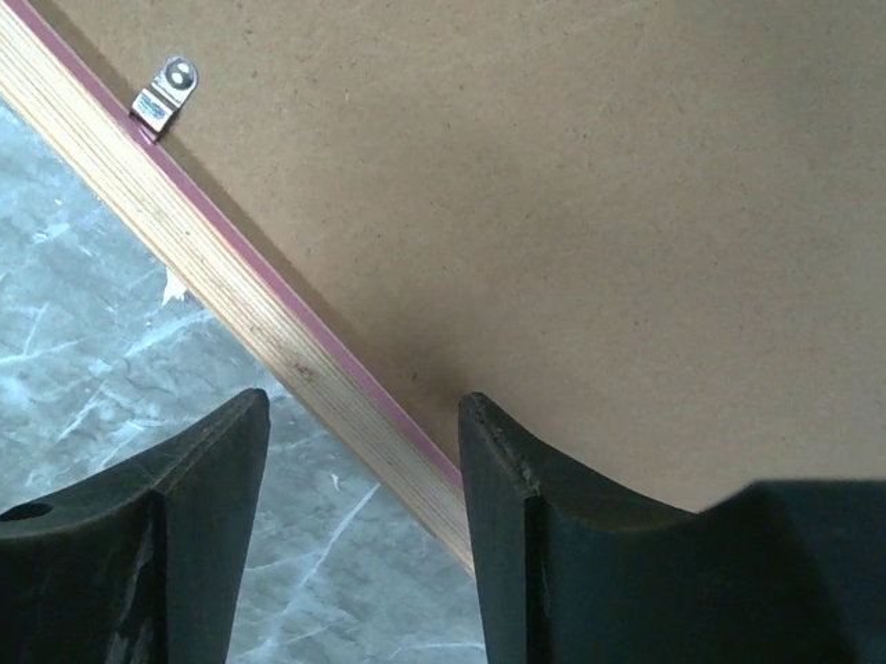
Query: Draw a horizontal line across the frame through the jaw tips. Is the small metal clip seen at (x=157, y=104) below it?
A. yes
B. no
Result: B. no
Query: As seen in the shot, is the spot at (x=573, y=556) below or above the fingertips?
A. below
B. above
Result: A. below
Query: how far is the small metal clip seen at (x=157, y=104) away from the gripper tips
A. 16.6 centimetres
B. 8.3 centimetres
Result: B. 8.3 centimetres
